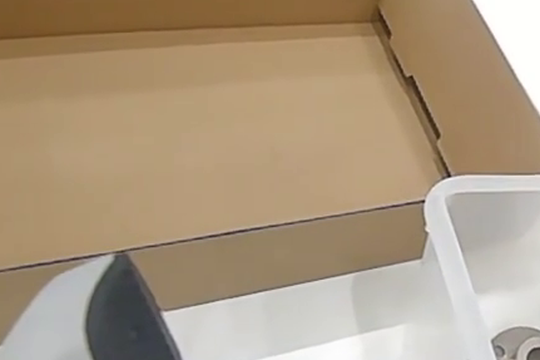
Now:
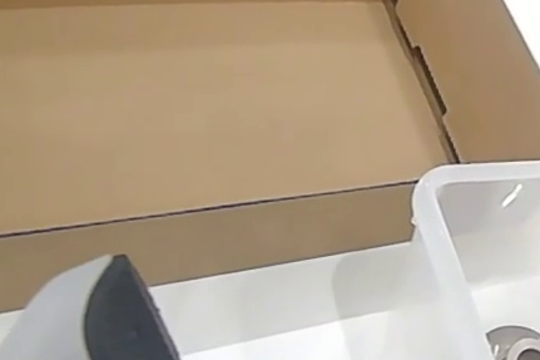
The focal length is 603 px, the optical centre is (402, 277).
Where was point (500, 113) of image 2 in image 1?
[489, 135]
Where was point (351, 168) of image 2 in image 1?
[352, 193]
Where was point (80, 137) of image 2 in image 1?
[95, 173]
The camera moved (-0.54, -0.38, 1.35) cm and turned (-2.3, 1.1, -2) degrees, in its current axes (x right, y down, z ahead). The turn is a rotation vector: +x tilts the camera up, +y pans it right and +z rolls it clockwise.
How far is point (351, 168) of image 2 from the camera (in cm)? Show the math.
Match in image 1: (352, 193)
Lens distortion: small
With the camera's turn undone = (352, 193) rotated by (2.3, -1.1, 2) degrees = (343, 166)
Disparity in x = 343 − 351 = -8 px, too small to triangulate
Estimated depth ≈ 34.6 cm
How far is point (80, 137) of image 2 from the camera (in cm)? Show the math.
Match in image 1: (95, 173)
Lens distortion: too large to triangulate
Estimated depth ≈ 31.0 cm
